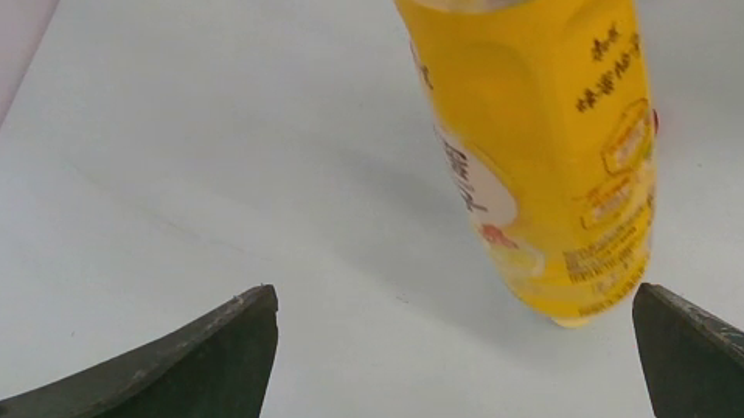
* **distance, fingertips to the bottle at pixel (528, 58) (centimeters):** 5.9
